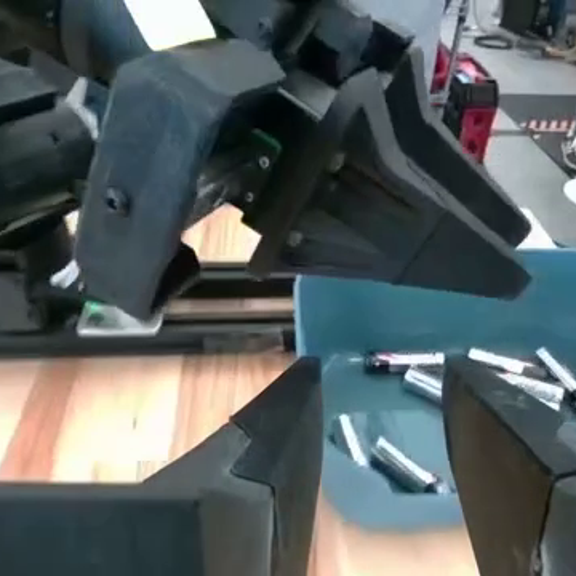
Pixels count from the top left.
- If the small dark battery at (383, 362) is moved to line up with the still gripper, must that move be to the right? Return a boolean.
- false
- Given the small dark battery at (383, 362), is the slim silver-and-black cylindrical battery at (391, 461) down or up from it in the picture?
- down
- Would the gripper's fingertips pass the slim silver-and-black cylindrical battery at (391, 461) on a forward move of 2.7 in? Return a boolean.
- false
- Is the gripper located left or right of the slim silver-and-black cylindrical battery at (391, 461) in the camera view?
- left
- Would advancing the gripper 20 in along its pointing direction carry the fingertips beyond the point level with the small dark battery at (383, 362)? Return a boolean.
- true
